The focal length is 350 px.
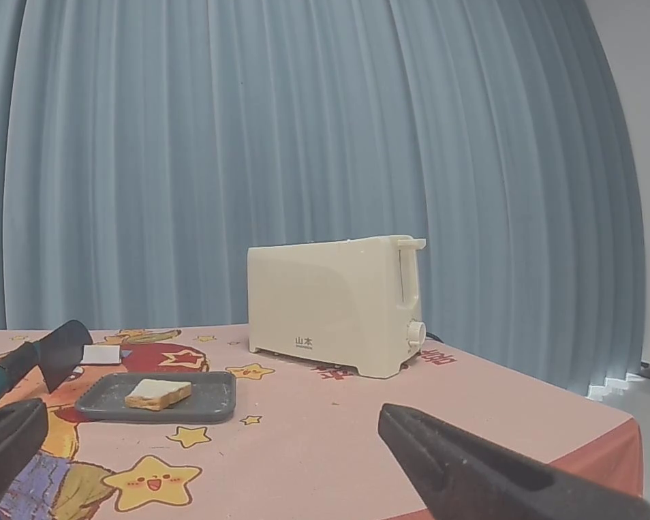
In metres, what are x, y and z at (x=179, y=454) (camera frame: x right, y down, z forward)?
(-0.103, 0.153, 0.239)

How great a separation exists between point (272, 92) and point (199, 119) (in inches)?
11.28

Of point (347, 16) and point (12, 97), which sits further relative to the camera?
point (347, 16)

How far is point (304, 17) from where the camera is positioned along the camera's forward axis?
50.31 inches

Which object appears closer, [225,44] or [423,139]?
[225,44]

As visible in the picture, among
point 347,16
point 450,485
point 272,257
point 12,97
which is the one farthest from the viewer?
point 347,16

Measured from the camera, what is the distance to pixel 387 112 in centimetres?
138.9

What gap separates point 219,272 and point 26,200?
2.524ft

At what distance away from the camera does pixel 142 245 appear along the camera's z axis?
110.7cm

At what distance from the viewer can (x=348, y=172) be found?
1.335 meters

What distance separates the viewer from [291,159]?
1.266 metres

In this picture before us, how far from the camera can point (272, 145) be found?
123.4 cm

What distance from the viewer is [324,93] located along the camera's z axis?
1292 millimetres

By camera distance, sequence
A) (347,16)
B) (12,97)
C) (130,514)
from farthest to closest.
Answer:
(347,16) → (12,97) → (130,514)

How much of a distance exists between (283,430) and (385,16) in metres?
1.658

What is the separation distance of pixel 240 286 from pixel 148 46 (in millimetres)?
993

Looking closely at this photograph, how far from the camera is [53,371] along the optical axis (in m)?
0.318

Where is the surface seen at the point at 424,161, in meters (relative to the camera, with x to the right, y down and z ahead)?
(0.410, -0.384, 1.423)

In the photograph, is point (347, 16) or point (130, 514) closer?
point (130, 514)

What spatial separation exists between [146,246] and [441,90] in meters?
1.356

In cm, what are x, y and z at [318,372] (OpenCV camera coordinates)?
(-0.4, 13.9, 44.0)

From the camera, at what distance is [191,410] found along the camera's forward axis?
29.4 centimetres

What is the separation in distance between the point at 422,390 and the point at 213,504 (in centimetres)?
25.2
